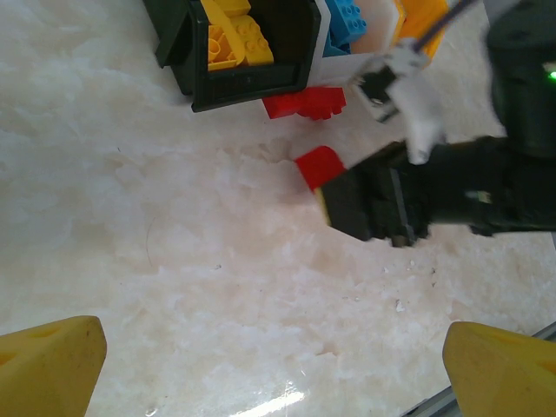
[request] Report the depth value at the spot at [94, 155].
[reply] Around 243 millimeters.
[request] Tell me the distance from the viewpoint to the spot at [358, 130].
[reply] Around 402 millimeters.
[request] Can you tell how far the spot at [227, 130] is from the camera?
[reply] Around 306 millimeters.
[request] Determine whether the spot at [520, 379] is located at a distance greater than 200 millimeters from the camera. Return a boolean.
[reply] False
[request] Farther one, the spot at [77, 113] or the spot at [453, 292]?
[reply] The spot at [453, 292].
